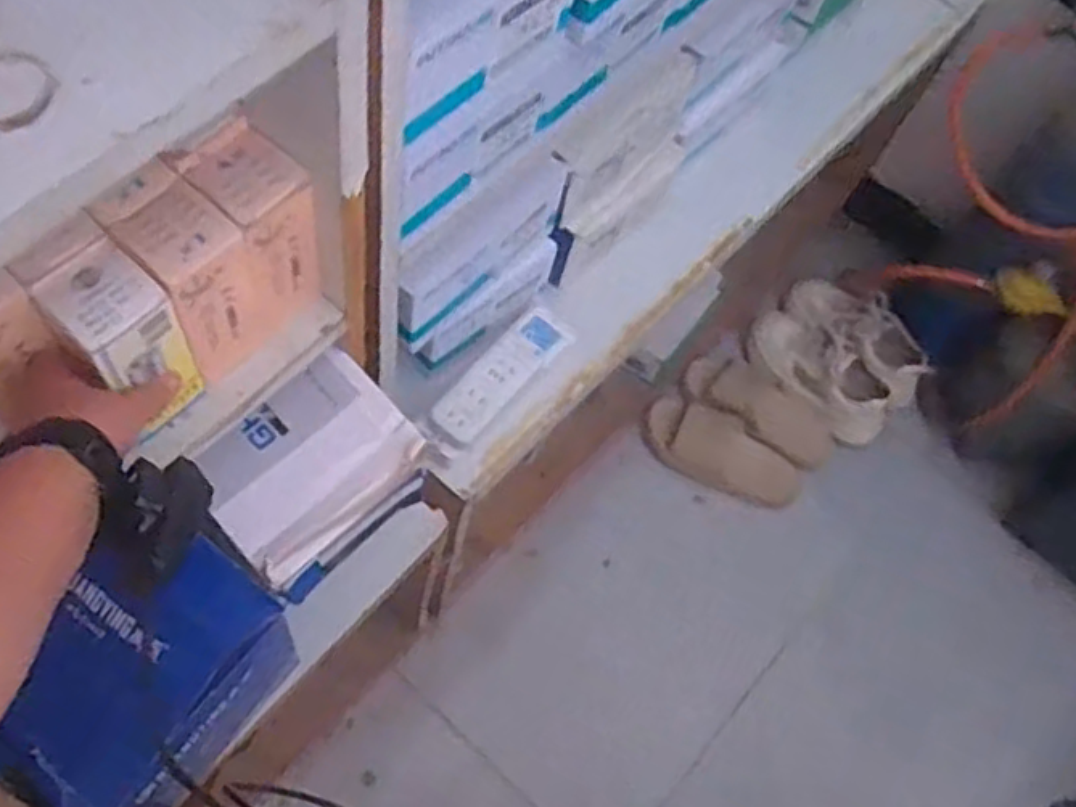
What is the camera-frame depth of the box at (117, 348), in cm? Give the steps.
Edges: (68, 261), (190, 405)
True size across the view ~ 11.3 cm
Apparent size = sqrt((190 - 68)**2 + (405 - 261)**2) = 189 px
Focal length ~ 940 px
Depth = focal length * true size / apparent size = 940 * 11.3 / 189 = 56.2 cm
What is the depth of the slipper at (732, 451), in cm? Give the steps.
Edges: (643, 419), (801, 486)
True size across the view ~ 26.3 cm
Apparent size = sqrt((801 - 643)**2 + (486 - 419)**2) = 172 px
Depth = focal length * true size / apparent size = 940 * 26.3 / 172 = 143.7 cm
